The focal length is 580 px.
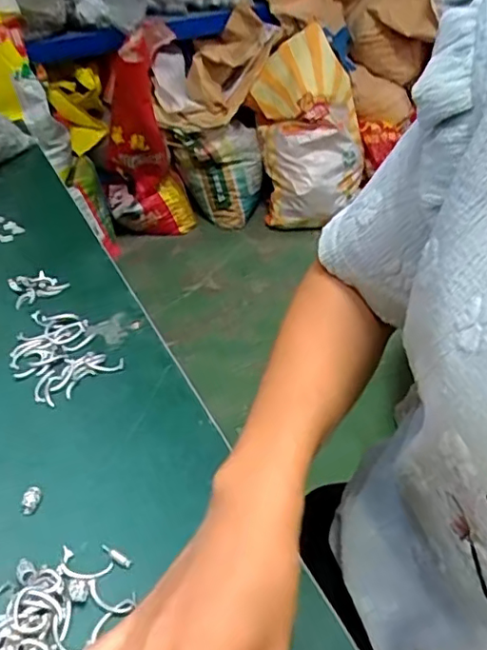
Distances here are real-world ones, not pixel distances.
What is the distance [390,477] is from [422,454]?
0.557ft

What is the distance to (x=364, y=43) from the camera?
5.932 ft

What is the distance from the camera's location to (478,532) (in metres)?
0.25

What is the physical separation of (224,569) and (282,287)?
1.51 meters

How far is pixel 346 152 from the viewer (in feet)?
6.15

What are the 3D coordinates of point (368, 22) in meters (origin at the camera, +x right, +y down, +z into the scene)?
(0.393, -0.951, 1.814)

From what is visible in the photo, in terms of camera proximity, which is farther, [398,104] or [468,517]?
[398,104]

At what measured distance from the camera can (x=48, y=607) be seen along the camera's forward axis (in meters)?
0.31

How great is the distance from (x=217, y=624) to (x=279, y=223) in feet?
5.73

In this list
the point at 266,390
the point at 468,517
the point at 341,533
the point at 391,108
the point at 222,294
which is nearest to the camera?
the point at 468,517

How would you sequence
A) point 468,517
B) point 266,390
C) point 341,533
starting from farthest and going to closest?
point 341,533 > point 266,390 > point 468,517

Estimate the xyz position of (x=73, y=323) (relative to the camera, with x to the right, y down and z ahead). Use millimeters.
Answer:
(-143, -2, 483)

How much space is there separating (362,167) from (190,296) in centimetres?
73.4

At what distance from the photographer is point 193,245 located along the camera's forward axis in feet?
6.20

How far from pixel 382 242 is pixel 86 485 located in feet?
0.79

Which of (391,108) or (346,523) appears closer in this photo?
(346,523)

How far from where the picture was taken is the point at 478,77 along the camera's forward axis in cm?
25.5

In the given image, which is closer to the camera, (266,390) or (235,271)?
(266,390)

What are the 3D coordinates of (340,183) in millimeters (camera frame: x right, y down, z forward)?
(319, -464, 1892)

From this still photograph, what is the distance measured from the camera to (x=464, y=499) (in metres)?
0.25

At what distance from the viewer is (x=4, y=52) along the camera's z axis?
1.42m

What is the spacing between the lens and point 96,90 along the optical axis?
1.91 meters

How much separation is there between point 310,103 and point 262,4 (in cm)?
43.7
